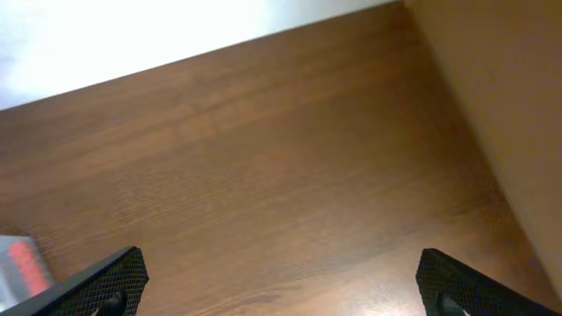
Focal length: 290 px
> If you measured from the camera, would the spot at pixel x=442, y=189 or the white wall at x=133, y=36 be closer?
white wall at x=133, y=36
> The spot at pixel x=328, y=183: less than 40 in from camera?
yes
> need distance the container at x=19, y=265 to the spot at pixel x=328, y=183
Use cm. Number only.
45.0
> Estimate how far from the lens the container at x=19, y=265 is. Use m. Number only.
0.380
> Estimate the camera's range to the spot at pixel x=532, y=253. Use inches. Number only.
18.1
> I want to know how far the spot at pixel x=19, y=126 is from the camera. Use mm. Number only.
449
